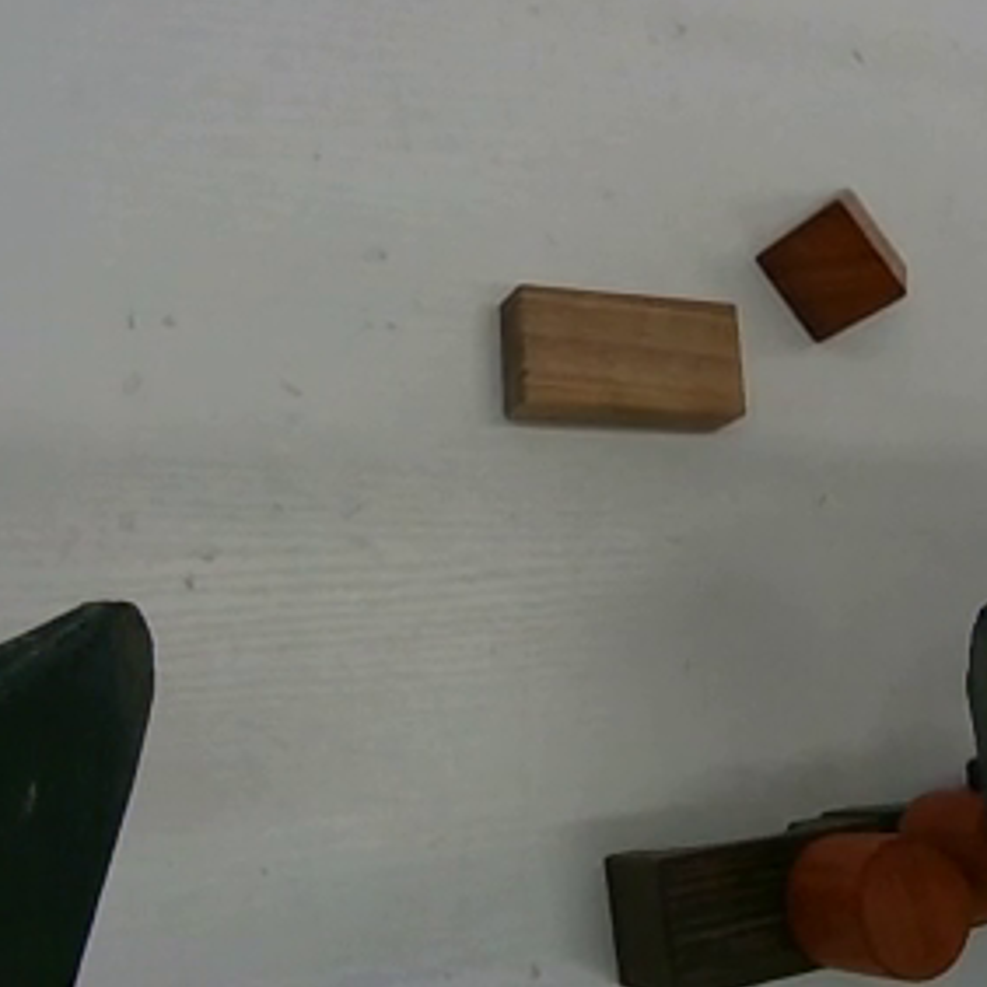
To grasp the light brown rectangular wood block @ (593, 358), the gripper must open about 3.2 cm.
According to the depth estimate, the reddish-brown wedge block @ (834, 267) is 36.3 cm from the camera.
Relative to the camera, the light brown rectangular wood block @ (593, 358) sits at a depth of 33.0 cm.
